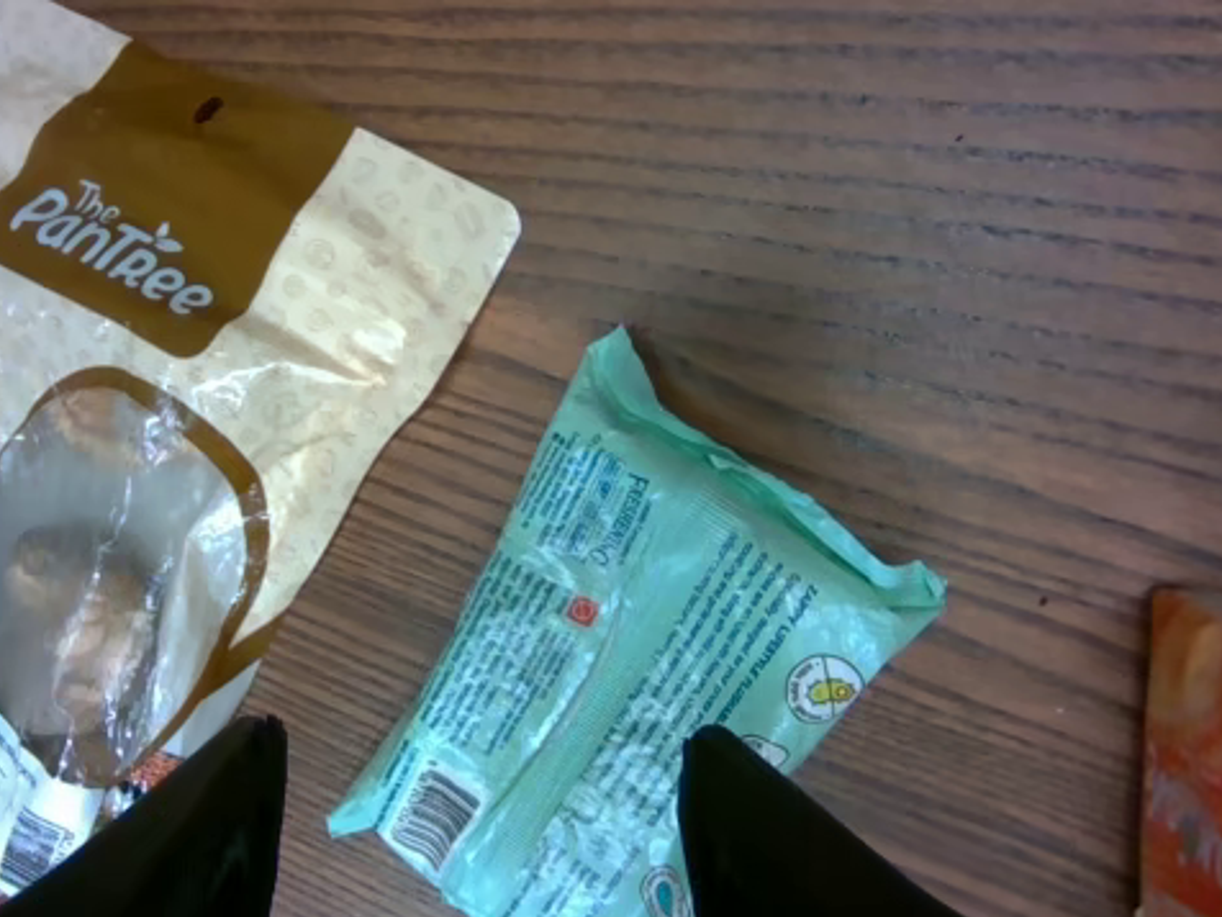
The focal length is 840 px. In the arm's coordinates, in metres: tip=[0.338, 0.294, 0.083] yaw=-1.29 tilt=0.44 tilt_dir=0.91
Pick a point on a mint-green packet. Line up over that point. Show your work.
Mint-green packet: at (686, 604)
Where the gripper would land: (582, 617)
Offset right in the image ≈ 0.019 m
Offset up in the image ≈ 0.005 m
Image right, in the arm's axes = (cos(yaw), sin(yaw)) = (cos(-1.29), sin(-1.29)) = (0.277, -0.961)
Image up, in the arm's axes = (-sin(yaw), cos(yaw)) = (0.961, 0.277)
Move = offset right * image right + offset up * image up = 0.019 * (0.277, -0.961) + 0.005 * (0.961, 0.277) = (0.010, -0.017) m
New position = tip + move = (0.338, 0.294) + (0.010, -0.017) = (0.348, 0.277) m
Length of the move = sqrt(0.010^2 + (-0.017)^2) = 0.01972 m
Already lined up (within 0.02 m)? 0.01972 < 0.02, so yes
